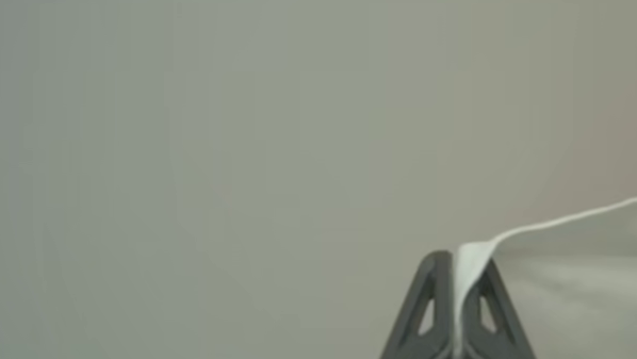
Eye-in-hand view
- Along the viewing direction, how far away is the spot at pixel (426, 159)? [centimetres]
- Approximately 27.2 centimetres.
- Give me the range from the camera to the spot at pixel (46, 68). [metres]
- It's roughly 0.352 metres from the lens.
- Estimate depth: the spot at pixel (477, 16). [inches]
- Its depth is about 10.5 inches.
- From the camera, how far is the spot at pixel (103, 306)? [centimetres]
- 36.9 centimetres from the camera.
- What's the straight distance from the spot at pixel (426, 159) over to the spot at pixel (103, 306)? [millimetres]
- roughly 237 millimetres
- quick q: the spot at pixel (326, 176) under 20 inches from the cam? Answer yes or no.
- yes
